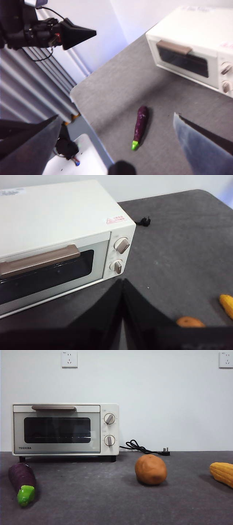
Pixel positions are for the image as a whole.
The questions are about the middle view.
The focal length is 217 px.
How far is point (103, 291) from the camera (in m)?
0.58
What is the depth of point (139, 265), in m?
0.67
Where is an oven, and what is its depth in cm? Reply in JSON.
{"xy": [37, 232], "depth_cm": 40.5}
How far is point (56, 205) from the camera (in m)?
0.48
